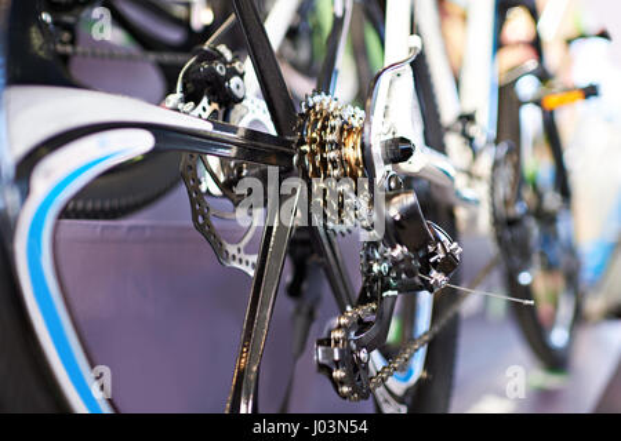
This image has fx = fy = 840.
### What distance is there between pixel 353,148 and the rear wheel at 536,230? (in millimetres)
758 millimetres

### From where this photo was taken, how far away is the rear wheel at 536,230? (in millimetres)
1663 millimetres

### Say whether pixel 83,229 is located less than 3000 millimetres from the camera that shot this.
yep

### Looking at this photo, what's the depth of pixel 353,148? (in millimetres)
1025 millimetres

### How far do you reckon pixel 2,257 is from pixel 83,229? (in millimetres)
366 millimetres

